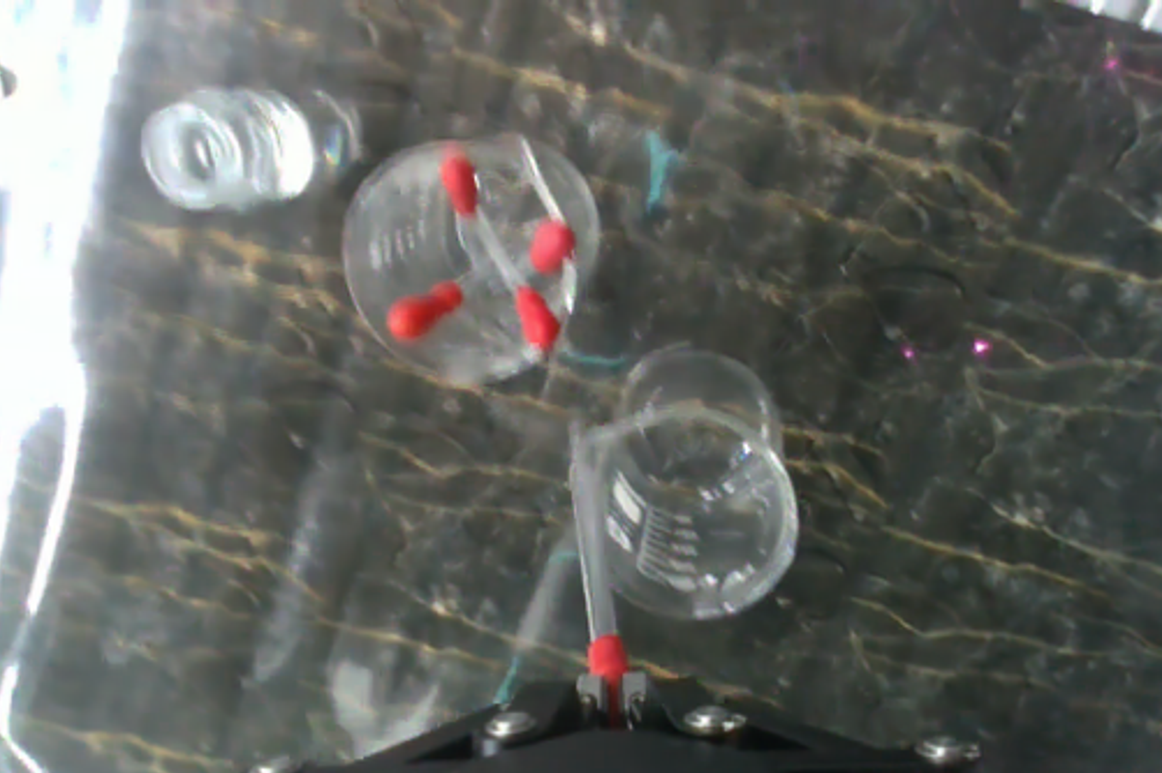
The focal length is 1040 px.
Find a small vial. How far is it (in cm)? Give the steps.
Position in the image: (214, 146)
Edges: (142, 149), (355, 149)
Size in the image = 355 - 142 = 213 px
Physical size ≈ 9.3 cm
Depth = focal length · physical size / size in the image = 1040 · 9.3 / 213 = 45.4 cm
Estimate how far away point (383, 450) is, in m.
0.518
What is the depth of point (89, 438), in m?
0.532
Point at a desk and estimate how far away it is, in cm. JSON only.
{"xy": [1086, 348], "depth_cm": 46.9}
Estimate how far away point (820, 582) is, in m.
0.517
